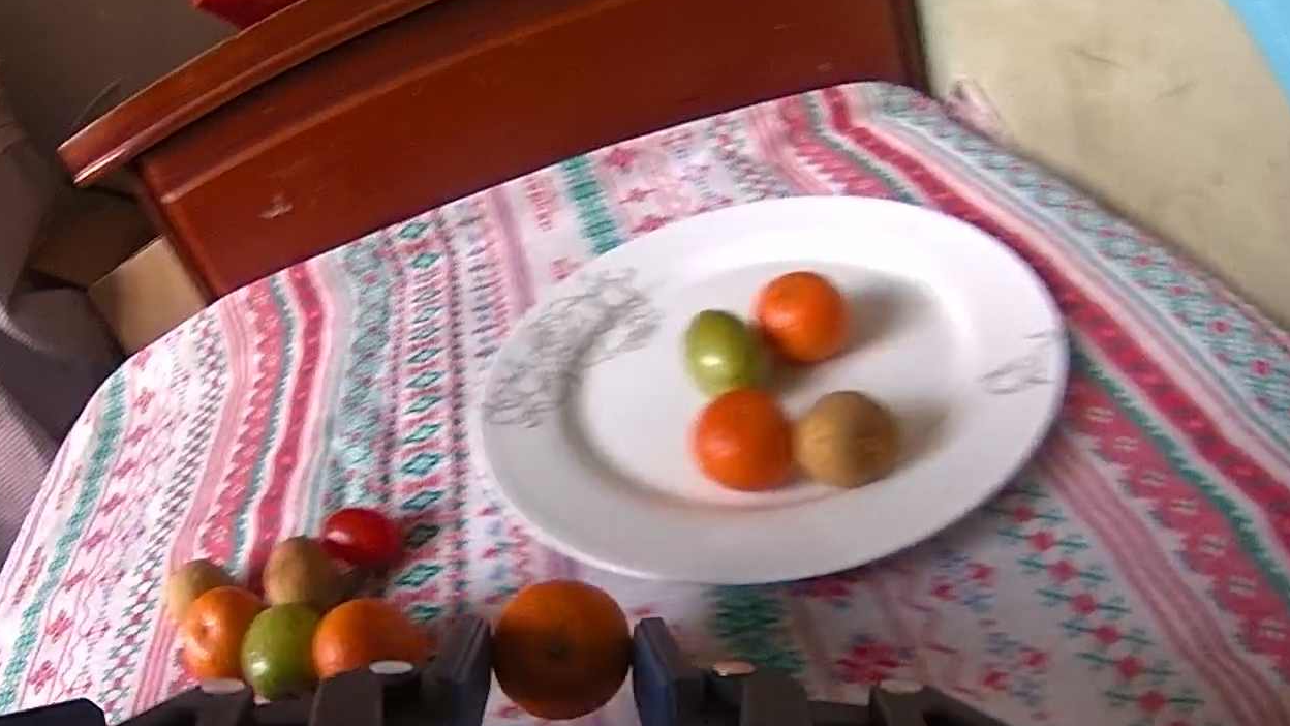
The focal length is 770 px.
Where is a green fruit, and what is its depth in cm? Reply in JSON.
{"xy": [724, 350], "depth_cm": 23.7}
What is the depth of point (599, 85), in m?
0.374
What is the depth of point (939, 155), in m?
0.321
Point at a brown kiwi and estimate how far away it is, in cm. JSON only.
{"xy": [847, 440], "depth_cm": 19.4}
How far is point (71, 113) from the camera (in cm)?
66.7
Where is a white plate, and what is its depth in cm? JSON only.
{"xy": [961, 274], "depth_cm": 24.7}
